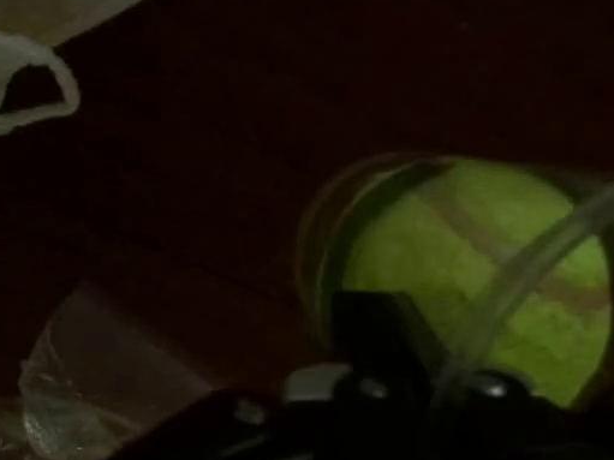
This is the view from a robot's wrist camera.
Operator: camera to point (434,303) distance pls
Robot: 17.3cm or so.
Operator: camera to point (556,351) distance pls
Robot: 18.2cm or so.
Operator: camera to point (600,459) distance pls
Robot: 10.5cm or so.
